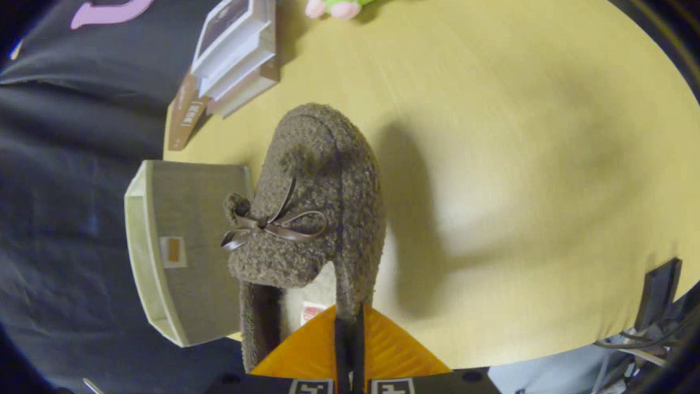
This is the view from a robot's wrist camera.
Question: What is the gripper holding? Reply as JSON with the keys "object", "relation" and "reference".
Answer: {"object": "fuzzy brown slipper", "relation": "held by", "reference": "gripper"}

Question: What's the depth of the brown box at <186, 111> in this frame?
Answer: 0.441 meters

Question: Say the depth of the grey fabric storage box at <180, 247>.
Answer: 0.269 meters

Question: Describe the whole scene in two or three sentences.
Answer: A wide-angle view looks down on a pale yellow wooden table, with a fuzzy brown slipper held in an orange-fingered gripper. A grey fabric bin and a stack of books or boxes sit toward the left, and part of a green and pink object shows at the top. Dark material covers the area left of the table, and some cables are visible at the lower right.

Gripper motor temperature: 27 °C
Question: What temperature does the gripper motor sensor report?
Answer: 27 °C

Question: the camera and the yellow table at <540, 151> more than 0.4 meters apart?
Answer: nope

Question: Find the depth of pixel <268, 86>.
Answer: 0.394 meters

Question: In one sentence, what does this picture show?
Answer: A gripper with orange fingers holds a fuzzy brown slipper with a bow above a light wooden table.

